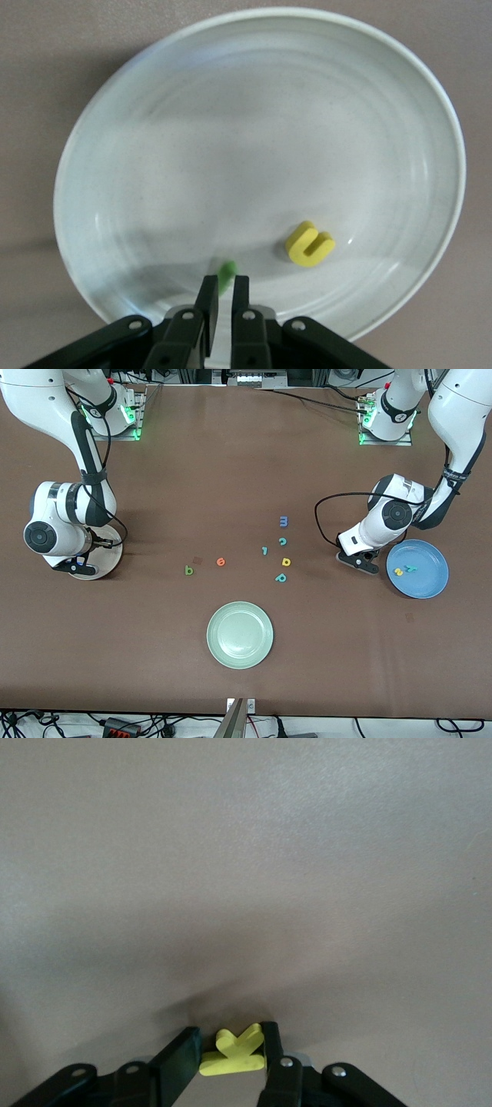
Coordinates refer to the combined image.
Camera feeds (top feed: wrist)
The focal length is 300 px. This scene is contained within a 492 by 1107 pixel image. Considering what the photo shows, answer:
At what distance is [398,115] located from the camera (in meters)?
0.142

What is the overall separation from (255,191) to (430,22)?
11.5 cm

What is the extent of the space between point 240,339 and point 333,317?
114mm

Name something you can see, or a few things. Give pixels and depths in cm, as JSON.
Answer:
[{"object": "beige plate", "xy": [253, 138], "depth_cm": 14.6}]

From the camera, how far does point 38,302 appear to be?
0.578 ft

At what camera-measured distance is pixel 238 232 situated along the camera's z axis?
6.61 inches

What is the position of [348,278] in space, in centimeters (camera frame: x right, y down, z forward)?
(6.4, 5.9, 18.8)

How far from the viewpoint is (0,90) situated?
0.418ft

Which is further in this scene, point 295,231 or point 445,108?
point 295,231

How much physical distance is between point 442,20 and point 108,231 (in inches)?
7.50

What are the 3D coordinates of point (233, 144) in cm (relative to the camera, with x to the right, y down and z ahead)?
(-0.7, -2.0, 14.6)

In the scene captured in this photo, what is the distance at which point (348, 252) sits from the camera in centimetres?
18.2

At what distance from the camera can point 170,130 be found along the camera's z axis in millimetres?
139

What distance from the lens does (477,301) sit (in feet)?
0.735

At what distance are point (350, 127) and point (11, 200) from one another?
0.174m

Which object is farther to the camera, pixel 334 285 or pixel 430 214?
pixel 334 285

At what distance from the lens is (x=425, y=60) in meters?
0.144

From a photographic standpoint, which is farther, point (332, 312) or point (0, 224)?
point (332, 312)
